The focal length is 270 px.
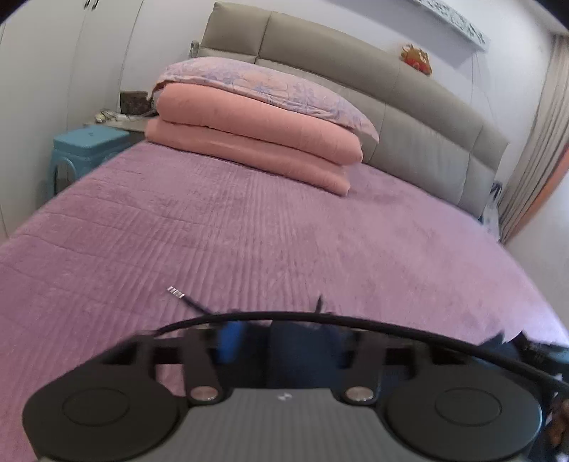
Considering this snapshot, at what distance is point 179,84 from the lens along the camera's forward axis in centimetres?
57.8

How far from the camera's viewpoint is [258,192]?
0.563 m

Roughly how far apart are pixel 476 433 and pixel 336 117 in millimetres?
786

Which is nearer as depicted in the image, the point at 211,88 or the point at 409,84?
the point at 211,88

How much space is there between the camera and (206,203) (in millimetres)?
457

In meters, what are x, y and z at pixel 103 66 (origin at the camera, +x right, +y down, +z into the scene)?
(-0.928, -0.970, 0.880)

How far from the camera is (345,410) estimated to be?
0.177 ft

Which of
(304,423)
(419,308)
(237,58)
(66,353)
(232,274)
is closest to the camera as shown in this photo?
(304,423)

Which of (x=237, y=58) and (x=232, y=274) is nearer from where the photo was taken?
(x=232, y=274)

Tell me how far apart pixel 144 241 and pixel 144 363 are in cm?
29.8

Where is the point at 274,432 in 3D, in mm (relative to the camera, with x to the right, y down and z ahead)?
(-2, 38, 48)

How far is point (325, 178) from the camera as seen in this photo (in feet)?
2.300

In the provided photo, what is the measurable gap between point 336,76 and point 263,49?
360 mm

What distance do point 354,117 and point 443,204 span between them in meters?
0.827

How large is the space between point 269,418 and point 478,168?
1.764m

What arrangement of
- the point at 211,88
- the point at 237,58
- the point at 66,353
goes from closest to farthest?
the point at 66,353
the point at 211,88
the point at 237,58

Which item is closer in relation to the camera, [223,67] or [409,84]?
[223,67]

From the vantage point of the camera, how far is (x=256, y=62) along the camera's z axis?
981mm

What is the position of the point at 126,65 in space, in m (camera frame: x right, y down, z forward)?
(-0.906, -1.090, 1.053)

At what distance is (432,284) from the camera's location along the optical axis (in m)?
0.489

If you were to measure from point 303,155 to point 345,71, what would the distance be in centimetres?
70.0

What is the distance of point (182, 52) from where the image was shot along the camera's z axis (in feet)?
3.464

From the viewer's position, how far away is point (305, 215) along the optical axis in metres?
0.543
